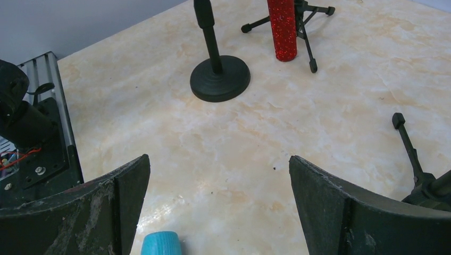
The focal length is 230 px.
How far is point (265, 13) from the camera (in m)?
0.533
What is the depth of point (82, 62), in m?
0.541
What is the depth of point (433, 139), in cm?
29.2
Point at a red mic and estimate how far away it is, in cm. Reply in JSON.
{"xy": [279, 20], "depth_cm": 36.4}
